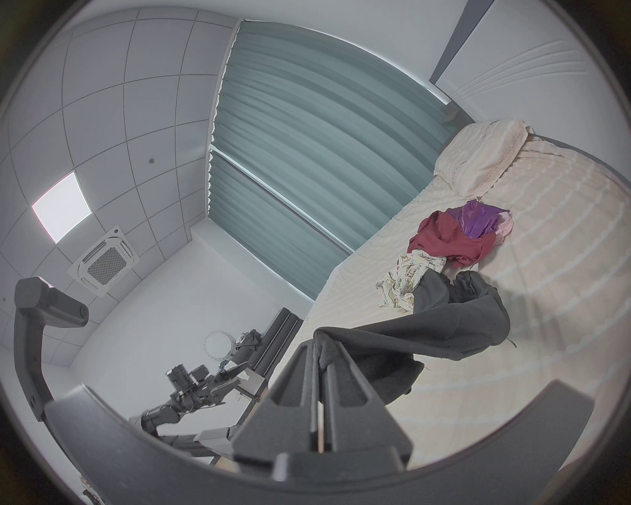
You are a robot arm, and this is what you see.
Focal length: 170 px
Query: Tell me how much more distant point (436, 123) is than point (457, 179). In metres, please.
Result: 0.42 metres
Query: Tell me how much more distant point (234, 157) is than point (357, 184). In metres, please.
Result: 0.40 metres
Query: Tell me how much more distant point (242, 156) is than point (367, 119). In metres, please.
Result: 0.76 metres
